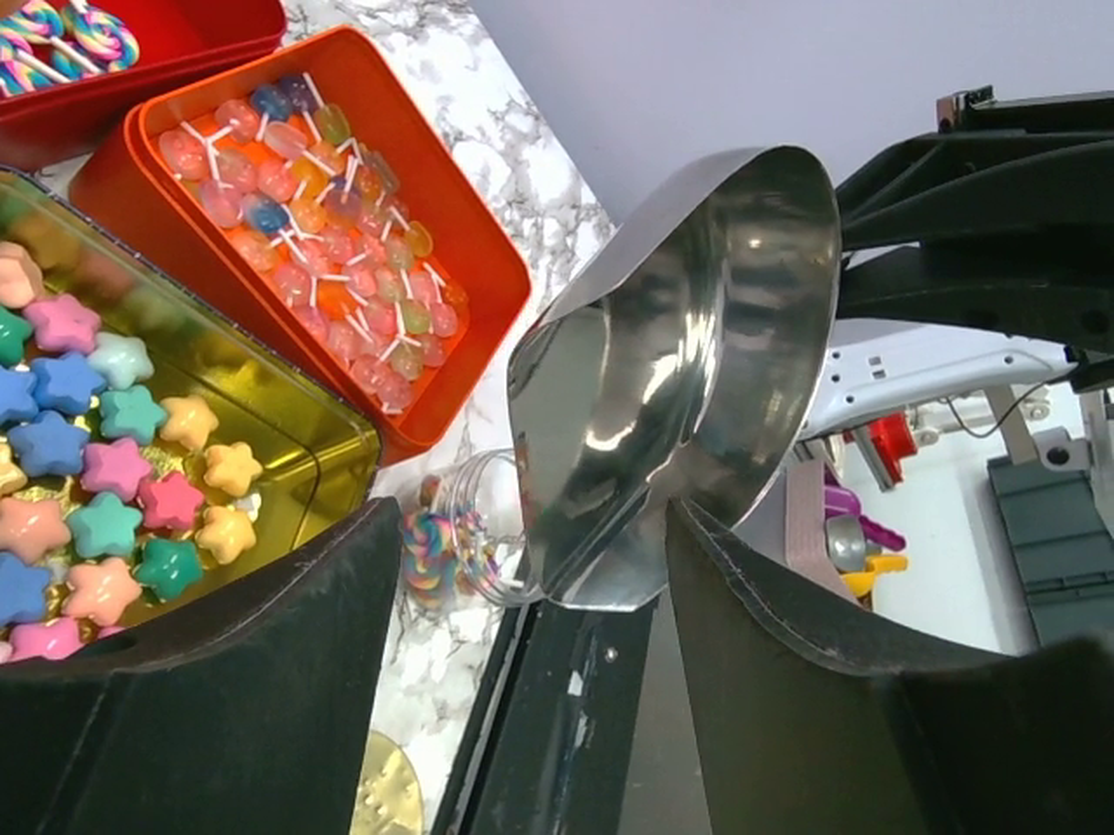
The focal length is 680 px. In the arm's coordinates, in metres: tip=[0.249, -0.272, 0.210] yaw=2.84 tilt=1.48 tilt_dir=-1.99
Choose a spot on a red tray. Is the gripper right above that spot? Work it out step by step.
Red tray: at (195, 39)
Where the gripper would land: (160, 638)
Error right in the picture: about -0.070 m (measured parallel to the ground, though from here the point appears right of the landing spot)
Error up in the picture: about 0.293 m
Picture right, in the arm's axes = (cos(yaw), sin(yaw)) = (cos(2.84), sin(2.84)) = (-0.955, 0.297)
Picture up, in the arm's axes = (-sin(yaw), cos(yaw)) = (-0.297, -0.955)
Move = error right * picture right + error up * picture up = -0.070 * (-0.955, 0.297) + 0.293 * (-0.297, -0.955) = (-0.020, -0.301) m
Target = tip + move = (0.249, -0.272) + (-0.020, -0.301) = (0.229, -0.573) m
Length of the move = sqrt((-0.020)^2 + (-0.301)^2) = 0.302 m
Lined up (within 0.02 m)? 0.302 >= 0.02, so no
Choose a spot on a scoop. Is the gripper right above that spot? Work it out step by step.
Scoop: at (664, 381)
Where the gripper would land: (160, 638)
Error right in the picture: about 0.051 m
Error up in the picture: about 0.059 m
Picture right, in the arm's axes = (cos(yaw), sin(yaw)) = (cos(2.84), sin(2.84)) = (-0.955, 0.297)
Picture up, in the arm's axes = (-sin(yaw), cos(yaw)) = (-0.297, -0.955)
Move = error right * picture right + error up * picture up = 0.051 * (-0.955, 0.297) + 0.059 * (-0.297, -0.955) = (-0.066, -0.041) m
Target = tip + move = (0.249, -0.272) + (-0.066, -0.041) = (0.183, -0.313) m
Length of the move = sqrt((-0.066)^2 + (-0.041)^2) = 0.078 m
Lined up (within 0.02 m)? 0.078 >= 0.02, so no
